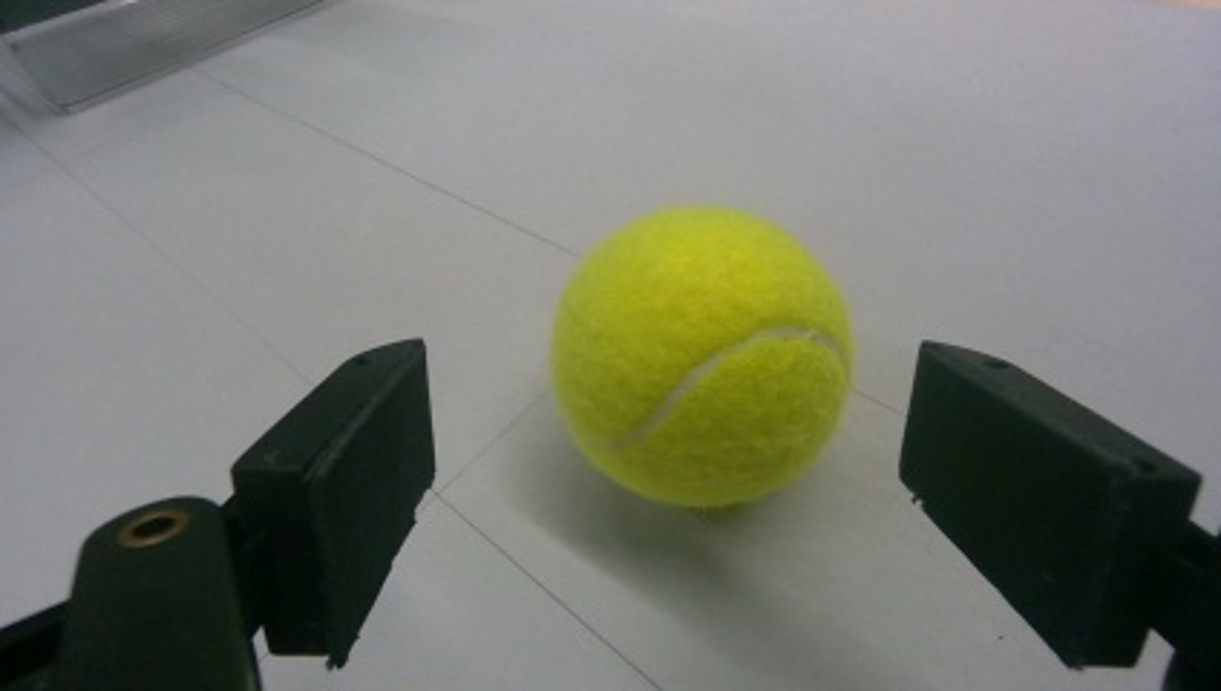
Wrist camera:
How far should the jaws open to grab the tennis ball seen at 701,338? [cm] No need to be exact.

6 cm.

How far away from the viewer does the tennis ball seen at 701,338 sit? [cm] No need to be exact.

11 cm.

